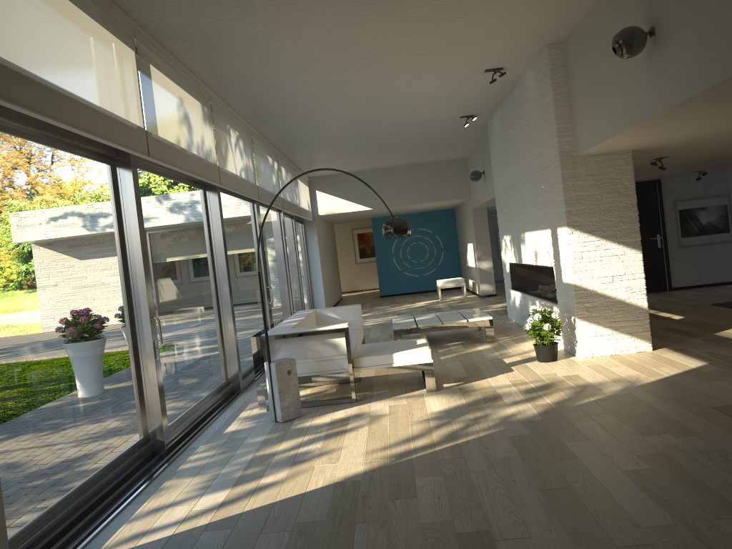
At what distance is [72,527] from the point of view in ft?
10.9

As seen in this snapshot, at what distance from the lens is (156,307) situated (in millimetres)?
4706

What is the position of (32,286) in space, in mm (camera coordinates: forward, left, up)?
(3276, 1723, -103)

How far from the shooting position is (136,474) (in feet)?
13.3

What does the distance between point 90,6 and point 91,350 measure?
205cm

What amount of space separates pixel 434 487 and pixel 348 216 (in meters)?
12.3

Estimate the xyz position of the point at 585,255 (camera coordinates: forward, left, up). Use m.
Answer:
(6.13, -2.12, 0.10)

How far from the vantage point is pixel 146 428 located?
4.46 meters

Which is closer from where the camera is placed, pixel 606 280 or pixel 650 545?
pixel 650 545

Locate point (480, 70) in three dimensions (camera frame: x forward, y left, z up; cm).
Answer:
(676, -122, 209)

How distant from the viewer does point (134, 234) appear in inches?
174

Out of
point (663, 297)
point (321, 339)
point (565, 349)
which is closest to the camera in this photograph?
point (321, 339)

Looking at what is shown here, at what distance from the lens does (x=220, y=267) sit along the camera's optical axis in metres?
6.31

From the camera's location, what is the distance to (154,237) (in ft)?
15.8

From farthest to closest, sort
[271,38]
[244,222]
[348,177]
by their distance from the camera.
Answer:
1. [348,177]
2. [244,222]
3. [271,38]

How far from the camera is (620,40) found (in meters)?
4.12

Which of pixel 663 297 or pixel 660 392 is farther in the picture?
pixel 663 297

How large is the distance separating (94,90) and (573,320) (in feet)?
15.4

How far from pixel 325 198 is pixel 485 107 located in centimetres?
586

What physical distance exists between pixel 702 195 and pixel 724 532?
9.83 metres

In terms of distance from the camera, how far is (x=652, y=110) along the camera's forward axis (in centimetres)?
431

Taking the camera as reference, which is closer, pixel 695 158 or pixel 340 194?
pixel 695 158

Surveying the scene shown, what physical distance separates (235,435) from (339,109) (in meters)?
4.45
